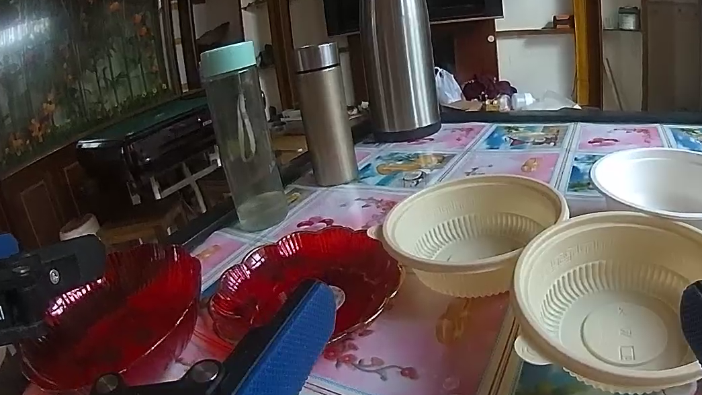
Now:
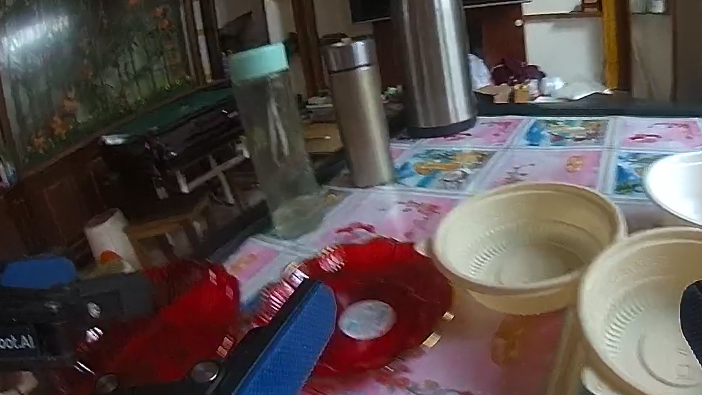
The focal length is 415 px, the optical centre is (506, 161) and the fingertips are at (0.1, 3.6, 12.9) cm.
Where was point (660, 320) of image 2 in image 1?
[603, 302]
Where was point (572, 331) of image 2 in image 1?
[513, 311]
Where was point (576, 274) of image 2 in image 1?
[514, 253]
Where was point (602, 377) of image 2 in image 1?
[544, 355]
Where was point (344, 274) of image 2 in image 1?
[300, 259]
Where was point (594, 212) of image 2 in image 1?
[541, 202]
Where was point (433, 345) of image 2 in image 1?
[380, 324]
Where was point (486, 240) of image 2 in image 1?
[437, 230]
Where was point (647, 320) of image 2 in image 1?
[590, 302]
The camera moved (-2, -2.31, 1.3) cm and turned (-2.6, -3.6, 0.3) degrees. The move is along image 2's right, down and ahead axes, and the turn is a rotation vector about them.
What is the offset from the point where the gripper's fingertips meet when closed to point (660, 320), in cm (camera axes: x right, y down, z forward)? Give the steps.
Match in image 1: (603, 302)
Lens distortion: too large to triangulate
Depth by eye ≈ 25.0 cm
Right of the camera ≈ 10.3 cm
Down from the camera ≈ 10.6 cm
Offset = (right, down, depth) − fingertips = (10.3, 10.6, 25.0) − (0.1, 3.6, 12.9) = (10.2, 7.0, 12.1) cm
Between the fingers? no
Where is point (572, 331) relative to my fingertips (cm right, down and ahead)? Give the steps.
Match in image 1: (513, 311)
Lens distortion: too large to triangulate
Depth by eye ≈ 26.3 cm
Right of the camera ≈ 4.4 cm
Down from the camera ≈ 11.5 cm
Offset = (right, down, depth) − fingertips = (4.4, 11.5, 26.3) − (0.1, 3.6, 12.9) = (4.3, 7.9, 13.4) cm
Between the fingers? no
